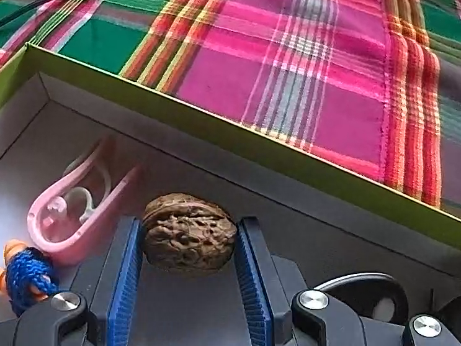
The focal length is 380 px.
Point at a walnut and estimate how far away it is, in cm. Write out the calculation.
Pixel: (188, 232)
Endpoints: (183, 272), (192, 195)
Size in the image = √((192 - 183)² + (272 - 195)²) = 78 px
True size ≈ 2.4 cm
Distance from the camera = focal length · true size / size in the image = 380 · 2.4 / 78 = 11.7 cm
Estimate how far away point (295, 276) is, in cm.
8.9
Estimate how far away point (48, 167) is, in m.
0.148
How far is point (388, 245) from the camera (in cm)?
12.1
